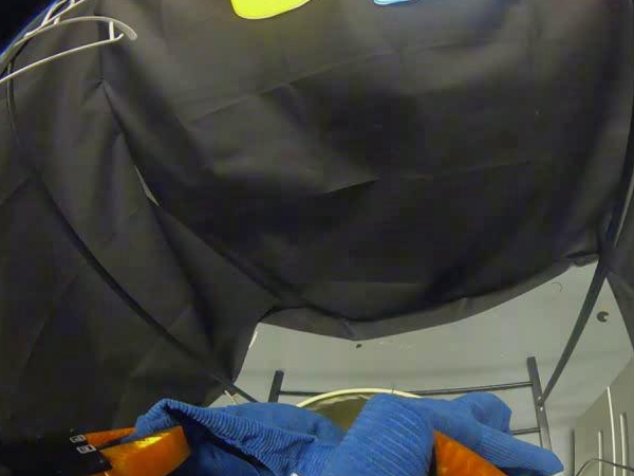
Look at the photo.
Operator: Compute the depth of the spot at pixel (x=596, y=285) in camera coordinates. (Unit: centimetres) Spell it out.
Robot: thirty-one centimetres
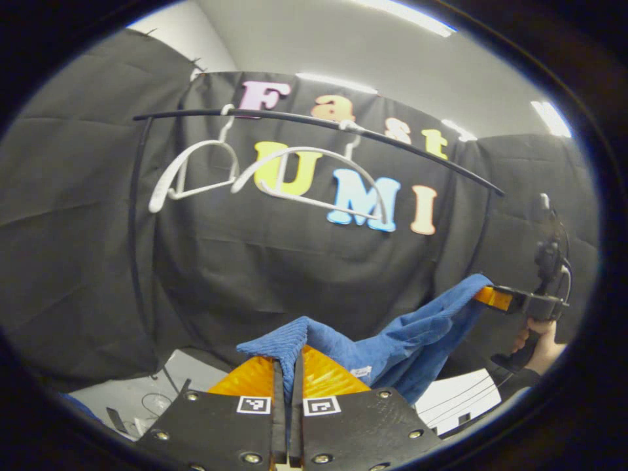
Operator: Compute the depth of the spot at pixel (x=229, y=341) in camera coordinates. (Unit: centimetres) Spell it out.
Robot: one hundred one centimetres
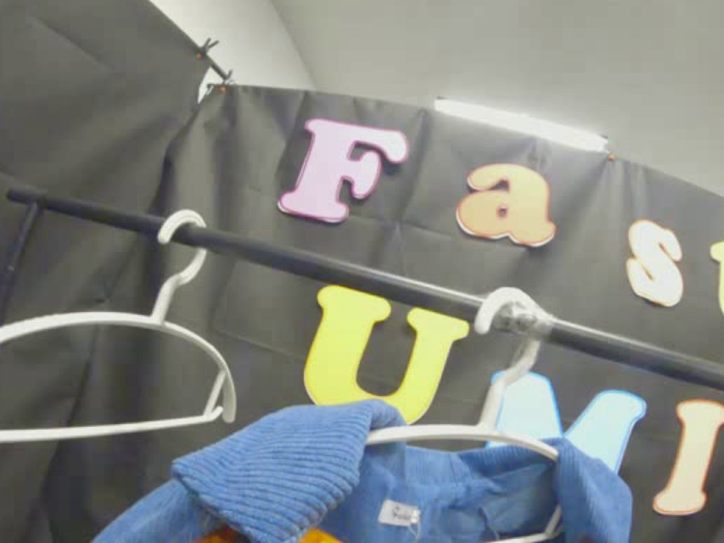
Operator: Compute the depth of the spot at pixel (x=256, y=100) in camera coordinates. (Unit: centimetres) Spell it out.
Robot: one hundred twenty-three centimetres
